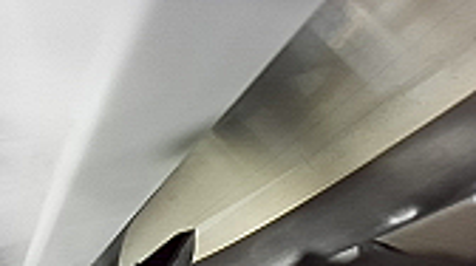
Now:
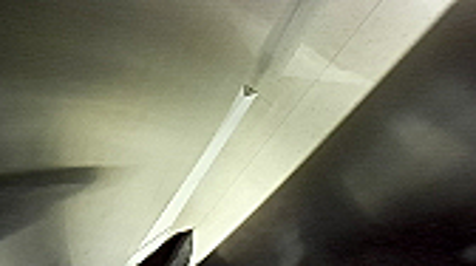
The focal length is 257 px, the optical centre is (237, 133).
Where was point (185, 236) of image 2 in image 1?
on the gripper
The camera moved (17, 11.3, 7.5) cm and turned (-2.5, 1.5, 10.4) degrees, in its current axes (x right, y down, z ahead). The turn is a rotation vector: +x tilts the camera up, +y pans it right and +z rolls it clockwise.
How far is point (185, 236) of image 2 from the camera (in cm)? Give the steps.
Same point in image 1: it moves with the camera, so can't triangulate
Depth ≈ 10.0 cm
